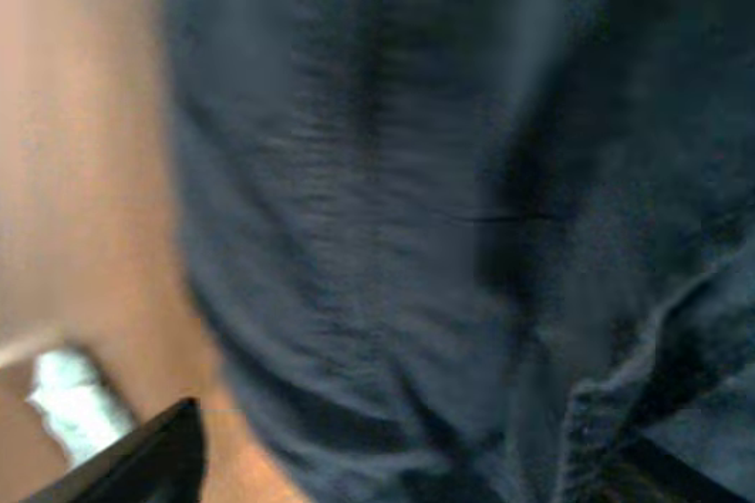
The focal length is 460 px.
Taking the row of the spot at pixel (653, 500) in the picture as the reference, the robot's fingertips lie above it.
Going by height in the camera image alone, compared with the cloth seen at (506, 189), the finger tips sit lower.
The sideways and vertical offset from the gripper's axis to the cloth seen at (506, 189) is 44 mm to the right and 21 mm up.
